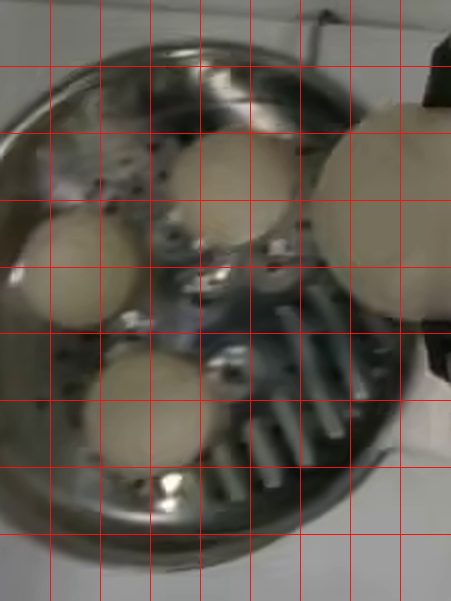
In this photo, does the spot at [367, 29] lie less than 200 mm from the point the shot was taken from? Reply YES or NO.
NO.
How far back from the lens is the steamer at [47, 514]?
386 mm.
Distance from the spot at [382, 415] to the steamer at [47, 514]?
193 mm.
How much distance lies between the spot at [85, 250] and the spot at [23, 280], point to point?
51 mm.
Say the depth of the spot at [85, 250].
420 mm.
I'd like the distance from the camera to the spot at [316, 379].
403 mm.
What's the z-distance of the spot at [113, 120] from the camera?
427 mm.
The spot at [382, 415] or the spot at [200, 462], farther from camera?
The spot at [200, 462].
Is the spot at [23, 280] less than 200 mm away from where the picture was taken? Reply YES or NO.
NO.
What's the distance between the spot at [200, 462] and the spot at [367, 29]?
413 mm.
